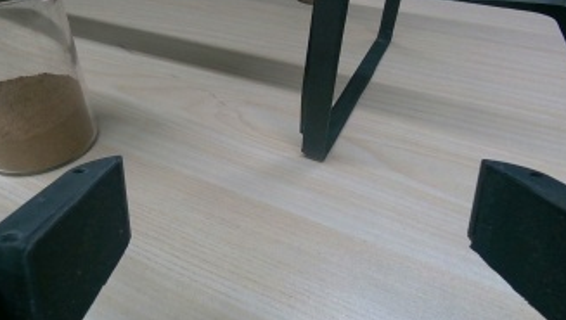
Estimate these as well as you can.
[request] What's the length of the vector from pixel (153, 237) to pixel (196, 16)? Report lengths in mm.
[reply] Roughly 232 mm in a straight line.
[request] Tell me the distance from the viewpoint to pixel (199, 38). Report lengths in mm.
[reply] Roughly 254 mm from the viewpoint.
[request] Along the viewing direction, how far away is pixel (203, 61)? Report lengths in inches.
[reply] About 8.8 in.
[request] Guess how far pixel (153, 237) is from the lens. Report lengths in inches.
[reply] 4.5 in, roughly.
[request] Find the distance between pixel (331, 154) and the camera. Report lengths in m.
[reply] Approximately 0.154 m.
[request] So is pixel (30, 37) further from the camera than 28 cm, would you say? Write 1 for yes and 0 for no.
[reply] 0
